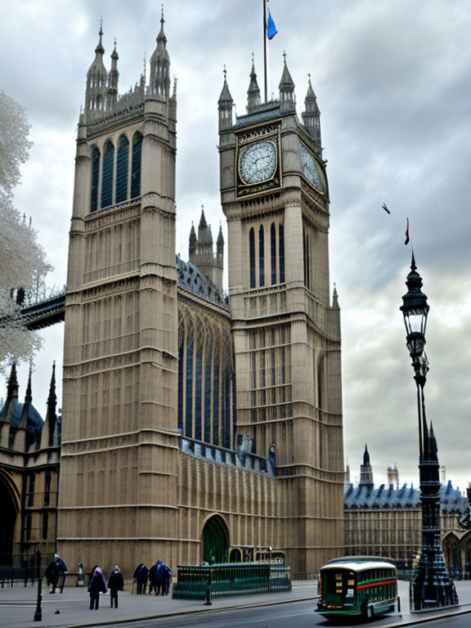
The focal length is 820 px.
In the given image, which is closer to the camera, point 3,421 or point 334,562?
point 334,562

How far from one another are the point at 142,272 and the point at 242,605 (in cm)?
2813

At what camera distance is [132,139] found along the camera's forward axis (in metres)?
59.8

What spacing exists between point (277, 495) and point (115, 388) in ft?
55.2

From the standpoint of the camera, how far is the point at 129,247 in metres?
57.0

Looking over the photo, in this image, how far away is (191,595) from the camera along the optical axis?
33844 mm

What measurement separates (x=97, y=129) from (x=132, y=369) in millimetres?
19916

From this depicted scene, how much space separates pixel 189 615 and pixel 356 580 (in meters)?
6.98

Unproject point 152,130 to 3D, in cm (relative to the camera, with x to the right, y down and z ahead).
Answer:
(-583, -1289, 5744)

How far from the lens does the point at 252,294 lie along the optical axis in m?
69.2

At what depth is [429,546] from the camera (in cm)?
2375

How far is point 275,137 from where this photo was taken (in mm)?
70250

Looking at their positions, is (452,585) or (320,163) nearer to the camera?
(452,585)

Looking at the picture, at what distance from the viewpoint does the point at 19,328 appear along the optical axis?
2158cm

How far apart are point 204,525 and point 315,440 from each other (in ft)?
50.9

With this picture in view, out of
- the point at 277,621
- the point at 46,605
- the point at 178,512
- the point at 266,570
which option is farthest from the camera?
the point at 178,512

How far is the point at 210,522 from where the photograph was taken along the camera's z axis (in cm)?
5538

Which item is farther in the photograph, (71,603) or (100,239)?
(100,239)

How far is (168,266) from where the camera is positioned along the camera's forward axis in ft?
182

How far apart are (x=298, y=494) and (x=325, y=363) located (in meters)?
13.1

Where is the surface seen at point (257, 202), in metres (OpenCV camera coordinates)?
(1.94, -9.65, 70.75)

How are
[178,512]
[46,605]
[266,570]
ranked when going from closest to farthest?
[46,605] → [266,570] → [178,512]

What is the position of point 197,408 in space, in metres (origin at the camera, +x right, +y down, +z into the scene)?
(-2.90, 7.21, 62.44)
